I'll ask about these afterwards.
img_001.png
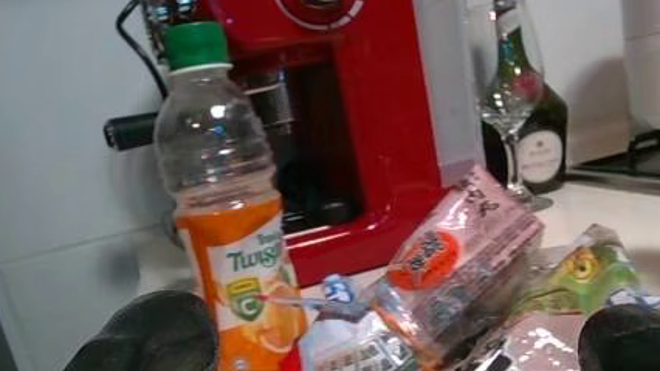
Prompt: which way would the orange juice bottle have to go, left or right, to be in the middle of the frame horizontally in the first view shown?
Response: Right.

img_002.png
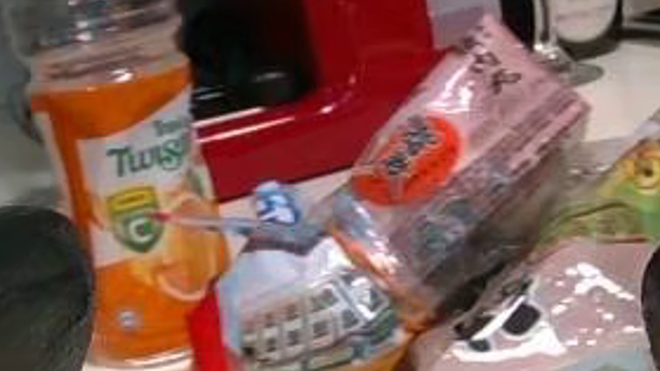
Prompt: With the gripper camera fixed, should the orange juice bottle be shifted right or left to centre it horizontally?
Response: Right.

